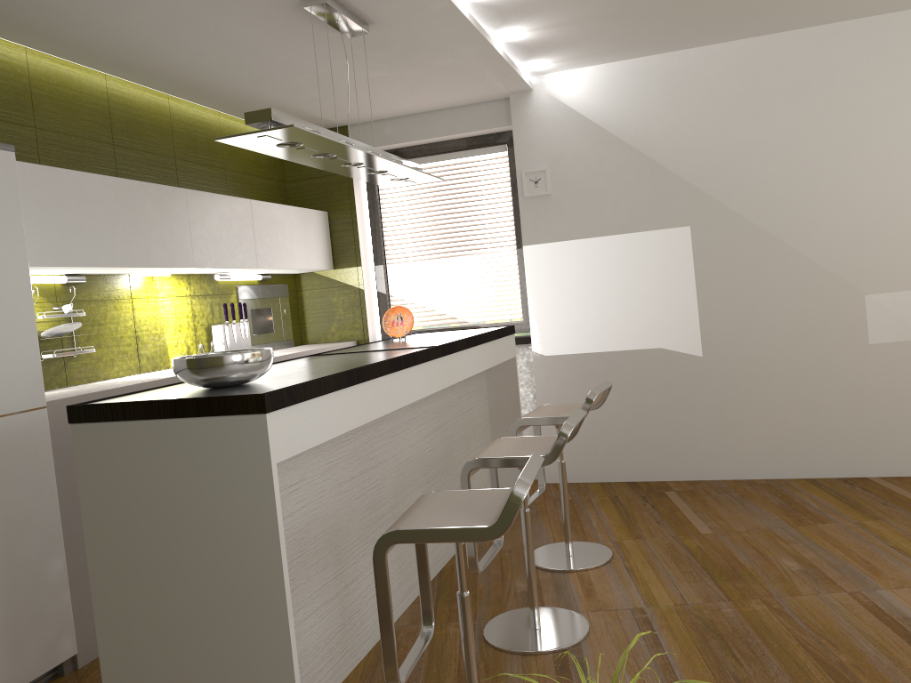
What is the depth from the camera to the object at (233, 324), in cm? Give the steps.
Edge pixels: (232, 302), (235, 345)
Actual size parallel to the image plane ≈ 26.7 cm
Size in pixels = √((235 − 232)² + (345 − 302)²) = 43 px
Focal length ≈ 790 px
Distance from the camera = focal length × actual size ÷ size in pixels = 790 × 26.7 ÷ 43 = 490.5 cm
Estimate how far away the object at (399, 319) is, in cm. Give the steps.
Edge pixels: (398, 305), (398, 338)
Actual size parallel to the image plane ≈ 18.4 cm
Size in pixels = 338 − 305 = 33 px
Distance from the camera = focal length × actual size ÷ size in pixels = 790 × 18.4 ÷ 33 = 440.5 cm
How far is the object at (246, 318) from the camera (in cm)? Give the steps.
Edge pixels: (244, 302), (247, 338)
Actual size parallel to the image plane ≈ 22.9 cm
Size in pixels = √((247 − 244)² + (338 − 302)²) = 36 px
Distance from the camera = focal length × actual size ÷ size in pixels = 790 × 22.9 ÷ 36 = 502.5 cm
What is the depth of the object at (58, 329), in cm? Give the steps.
Edge pixels: (40, 335), (82, 324)
Actual size parallel to the image plane ≈ 20.0 cm
Size in pixels = √((82 − 40)² + (335 − 324)²) = 43 px
Distance from the camera = focal length × actual size ÷ size in pixels = 790 × 20.0 ÷ 43 = 367.4 cm
